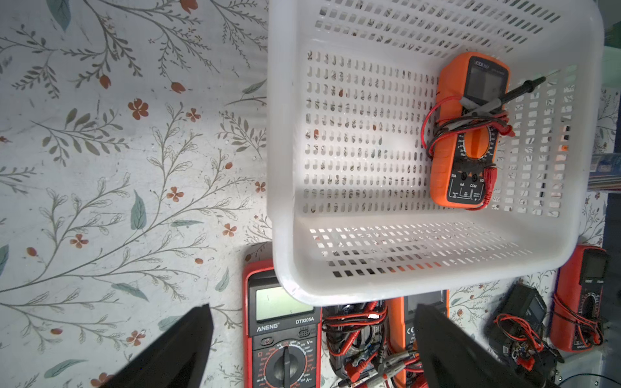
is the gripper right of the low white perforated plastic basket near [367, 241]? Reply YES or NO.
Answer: NO
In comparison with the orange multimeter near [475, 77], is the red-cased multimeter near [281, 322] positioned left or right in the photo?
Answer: left
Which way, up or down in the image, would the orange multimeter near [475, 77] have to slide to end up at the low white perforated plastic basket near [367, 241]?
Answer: down
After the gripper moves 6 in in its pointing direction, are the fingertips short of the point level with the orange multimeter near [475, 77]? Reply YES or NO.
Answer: YES
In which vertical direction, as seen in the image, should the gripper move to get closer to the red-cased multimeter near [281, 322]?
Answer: down
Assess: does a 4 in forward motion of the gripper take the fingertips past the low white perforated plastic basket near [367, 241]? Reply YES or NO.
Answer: NO
